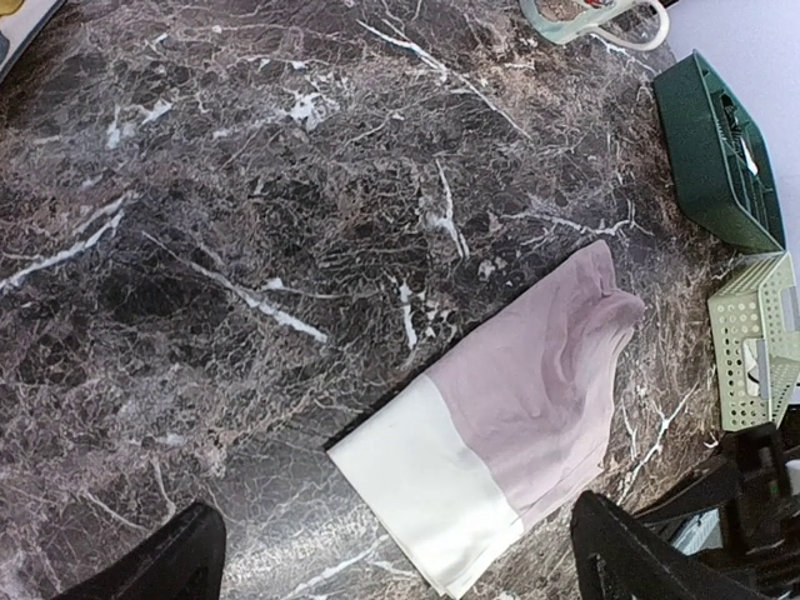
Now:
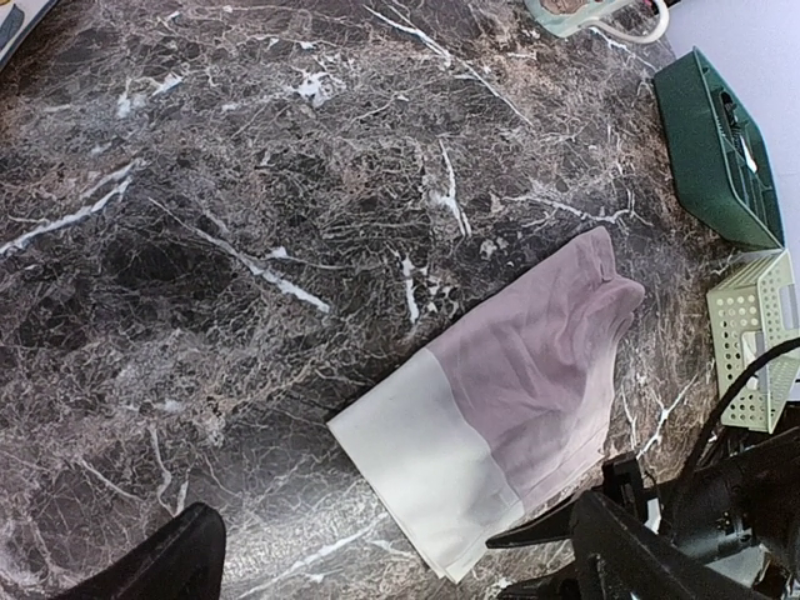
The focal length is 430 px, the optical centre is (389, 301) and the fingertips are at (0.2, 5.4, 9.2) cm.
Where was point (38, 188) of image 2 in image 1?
[30, 223]
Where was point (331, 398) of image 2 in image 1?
[331, 426]
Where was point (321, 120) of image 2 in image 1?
[315, 144]
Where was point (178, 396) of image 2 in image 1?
[179, 430]
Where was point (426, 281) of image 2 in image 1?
[424, 306]
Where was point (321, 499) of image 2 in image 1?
[323, 524]
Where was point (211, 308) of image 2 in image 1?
[209, 342]
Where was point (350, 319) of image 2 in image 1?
[348, 348]
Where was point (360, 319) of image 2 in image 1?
[358, 347]
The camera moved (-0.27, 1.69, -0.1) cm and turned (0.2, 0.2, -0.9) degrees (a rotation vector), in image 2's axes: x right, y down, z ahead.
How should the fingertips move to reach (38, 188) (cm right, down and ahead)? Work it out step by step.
Match in image 1: (30, 223)
Lens distortion: too large to triangulate
Estimated depth ≈ 16.8 cm
Right of the camera ≈ -18.6 cm
Down from the camera ≈ -6.0 cm
From the fingertips = (right, down, depth) - fingertips = (-18.6, -6.0, 16.8) - (0.2, 5.4, 9.2) = (-18.8, -11.4, 7.6) cm
Would the fingertips close on that exact spot? no
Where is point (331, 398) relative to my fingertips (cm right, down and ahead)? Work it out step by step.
Match in image 1: (331, 426)
Lens distortion: too large to triangulate
Estimated depth ≈ 23.1 cm
Right of the camera = (x - centre x) * depth / focal length = (331 - 389) * 23.1 / 430 = -3.1 cm
Down from the camera = (y - centre y) * depth / focal length = (398 - 301) * 23.1 / 430 = 5.2 cm
From the fingertips = (right, down, depth) - fingertips = (-3.1, 5.2, 23.1) - (0.2, 5.4, 9.2) = (-3.3, -0.2, 13.9) cm
Would the fingertips close on that exact spot? no
